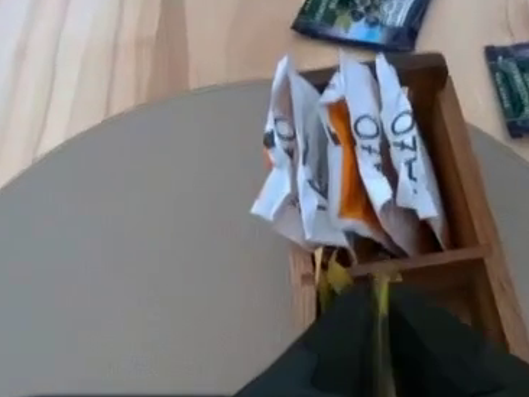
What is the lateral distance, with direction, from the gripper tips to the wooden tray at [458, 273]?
Right: 36 mm
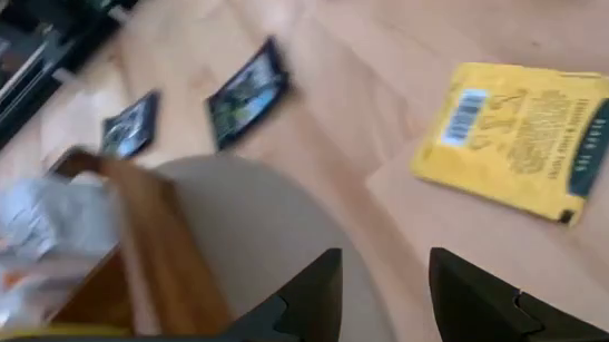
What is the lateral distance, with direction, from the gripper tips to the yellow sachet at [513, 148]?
Right: 58 mm
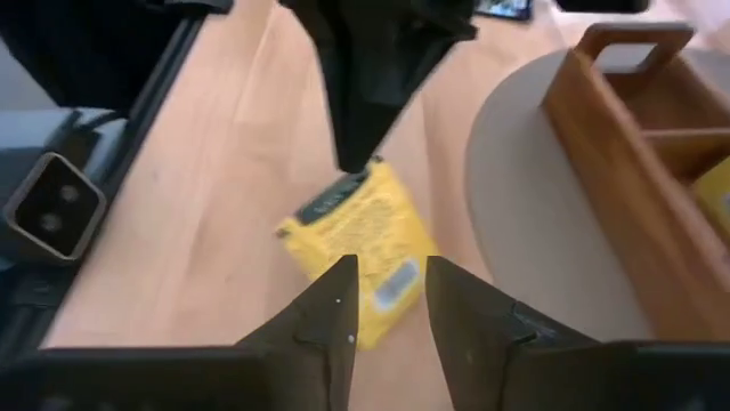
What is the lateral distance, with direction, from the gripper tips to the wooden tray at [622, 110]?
Right: 140 mm
